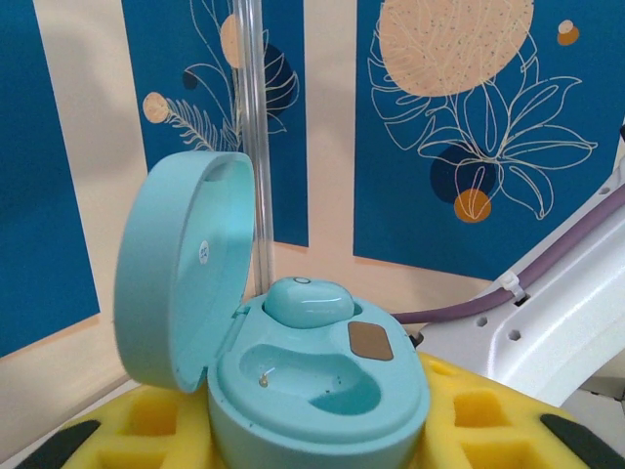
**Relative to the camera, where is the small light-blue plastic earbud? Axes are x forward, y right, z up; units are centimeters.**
(8.3, -0.2, -1.5)

